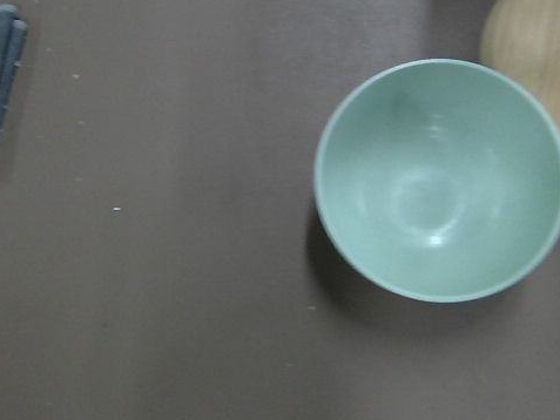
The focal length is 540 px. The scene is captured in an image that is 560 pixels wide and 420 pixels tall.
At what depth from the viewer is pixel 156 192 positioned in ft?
1.19

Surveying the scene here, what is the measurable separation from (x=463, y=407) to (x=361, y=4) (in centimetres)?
26.7

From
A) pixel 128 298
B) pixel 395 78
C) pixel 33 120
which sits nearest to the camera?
pixel 395 78

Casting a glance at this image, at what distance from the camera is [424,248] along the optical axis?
327 millimetres

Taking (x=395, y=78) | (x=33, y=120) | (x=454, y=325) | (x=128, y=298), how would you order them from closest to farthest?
(x=395, y=78), (x=454, y=325), (x=128, y=298), (x=33, y=120)

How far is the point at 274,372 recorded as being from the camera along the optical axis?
335 mm

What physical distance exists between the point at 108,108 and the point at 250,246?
13.9cm

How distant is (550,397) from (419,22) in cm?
24.8

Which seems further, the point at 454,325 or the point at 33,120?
the point at 33,120

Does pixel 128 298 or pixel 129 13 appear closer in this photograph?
pixel 128 298

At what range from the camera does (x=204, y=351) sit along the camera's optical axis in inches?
13.44

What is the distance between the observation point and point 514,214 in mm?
313

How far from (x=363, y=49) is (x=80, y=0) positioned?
207 millimetres

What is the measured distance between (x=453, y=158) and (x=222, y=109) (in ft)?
0.51

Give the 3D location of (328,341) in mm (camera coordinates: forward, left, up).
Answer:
(335, -29, -80)

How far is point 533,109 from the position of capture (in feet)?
0.98

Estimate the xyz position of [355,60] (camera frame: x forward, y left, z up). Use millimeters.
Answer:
(362, -51, 101)

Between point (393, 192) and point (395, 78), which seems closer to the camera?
point (395, 78)

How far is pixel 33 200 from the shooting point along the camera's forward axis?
0.37 meters

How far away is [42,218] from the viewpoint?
1.199 ft

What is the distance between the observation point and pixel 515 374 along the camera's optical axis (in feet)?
1.05

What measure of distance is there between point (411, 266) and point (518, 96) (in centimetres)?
11.4

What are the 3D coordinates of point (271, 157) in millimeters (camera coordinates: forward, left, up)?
(357, 5, 35)
